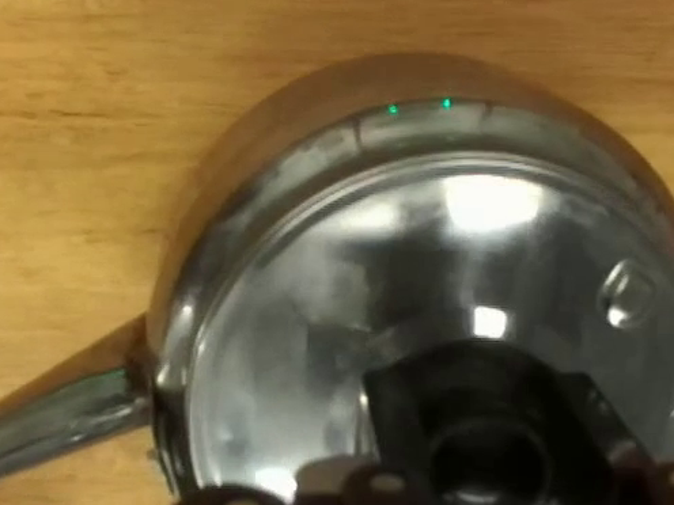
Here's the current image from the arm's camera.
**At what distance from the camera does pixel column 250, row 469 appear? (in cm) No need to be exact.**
Approximately 17 cm

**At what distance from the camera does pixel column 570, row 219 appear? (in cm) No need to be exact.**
Approximately 16 cm

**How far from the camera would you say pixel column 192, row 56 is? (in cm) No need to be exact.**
Approximately 23 cm

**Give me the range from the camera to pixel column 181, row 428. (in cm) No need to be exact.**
Approximately 17 cm

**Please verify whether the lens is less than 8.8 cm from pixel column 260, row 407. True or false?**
False

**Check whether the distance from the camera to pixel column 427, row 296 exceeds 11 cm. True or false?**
True

